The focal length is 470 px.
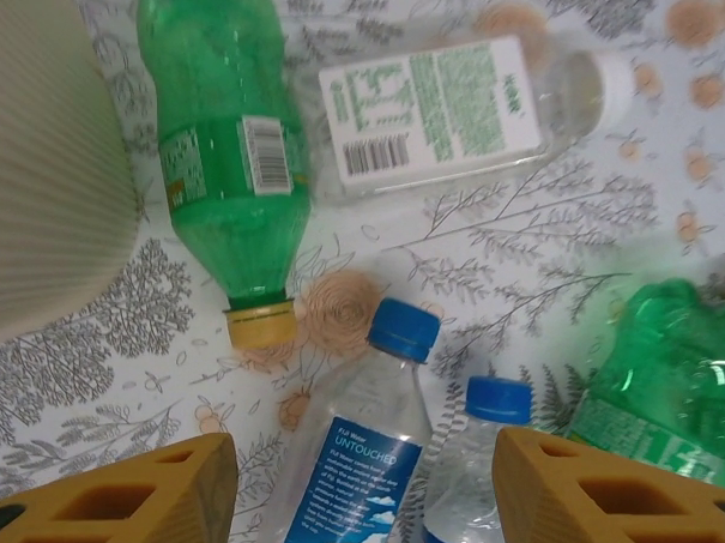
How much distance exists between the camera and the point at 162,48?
19.1 cm

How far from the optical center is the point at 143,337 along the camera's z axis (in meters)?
0.24

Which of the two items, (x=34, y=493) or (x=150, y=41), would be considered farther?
(x=150, y=41)

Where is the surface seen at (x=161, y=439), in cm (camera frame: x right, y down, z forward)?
(-10.3, 8.6, 23.7)

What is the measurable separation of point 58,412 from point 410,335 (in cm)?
18.2

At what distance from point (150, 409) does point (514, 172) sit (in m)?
0.23

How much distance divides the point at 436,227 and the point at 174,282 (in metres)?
0.14

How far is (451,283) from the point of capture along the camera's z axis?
0.25 metres

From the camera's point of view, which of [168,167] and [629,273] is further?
[629,273]

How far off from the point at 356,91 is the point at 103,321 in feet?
0.55

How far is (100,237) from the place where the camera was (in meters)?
0.20

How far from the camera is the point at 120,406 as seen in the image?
9.29 inches

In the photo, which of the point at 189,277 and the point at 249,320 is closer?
the point at 249,320

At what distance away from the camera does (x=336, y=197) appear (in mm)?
247

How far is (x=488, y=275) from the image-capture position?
25.4cm

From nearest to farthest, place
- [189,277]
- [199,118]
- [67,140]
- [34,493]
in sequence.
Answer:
[34,493] → [67,140] → [199,118] → [189,277]

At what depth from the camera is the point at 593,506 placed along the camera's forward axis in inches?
2.44

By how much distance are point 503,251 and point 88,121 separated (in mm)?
202

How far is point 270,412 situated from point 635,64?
27.6 cm

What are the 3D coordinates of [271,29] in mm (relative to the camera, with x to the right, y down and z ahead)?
(-41, -109, 212)

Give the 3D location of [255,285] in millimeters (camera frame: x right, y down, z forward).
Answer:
(-46, 6, 201)

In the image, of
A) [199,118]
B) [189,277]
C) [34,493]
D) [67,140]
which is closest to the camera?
[34,493]

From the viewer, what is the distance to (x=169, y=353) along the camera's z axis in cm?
23.9
